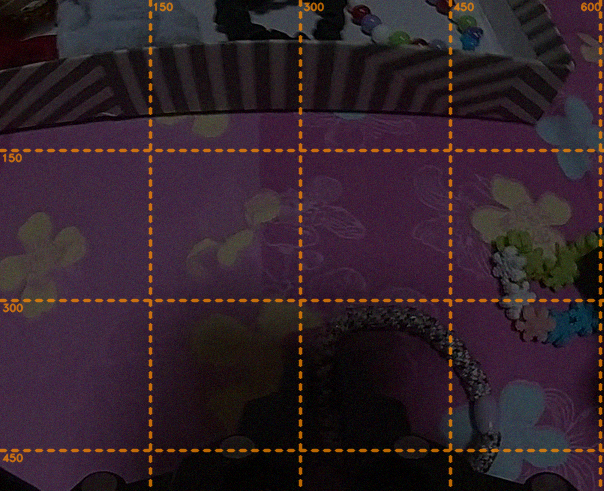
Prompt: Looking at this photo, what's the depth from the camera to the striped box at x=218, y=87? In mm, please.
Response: 157 mm

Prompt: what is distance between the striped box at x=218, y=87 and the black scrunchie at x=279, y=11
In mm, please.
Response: 77 mm

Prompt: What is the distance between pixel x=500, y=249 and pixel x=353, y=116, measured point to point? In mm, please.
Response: 79 mm

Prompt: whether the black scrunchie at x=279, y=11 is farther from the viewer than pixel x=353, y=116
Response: yep

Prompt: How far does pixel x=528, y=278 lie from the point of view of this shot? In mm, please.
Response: 142 mm

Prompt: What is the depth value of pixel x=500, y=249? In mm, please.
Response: 148 mm

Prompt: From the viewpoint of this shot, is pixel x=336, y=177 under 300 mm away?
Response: yep

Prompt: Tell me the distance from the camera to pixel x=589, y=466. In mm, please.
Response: 115 mm

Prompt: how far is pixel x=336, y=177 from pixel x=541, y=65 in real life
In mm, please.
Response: 92 mm

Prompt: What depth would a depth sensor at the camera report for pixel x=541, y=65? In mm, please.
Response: 142 mm

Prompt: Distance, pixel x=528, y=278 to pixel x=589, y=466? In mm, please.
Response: 73 mm

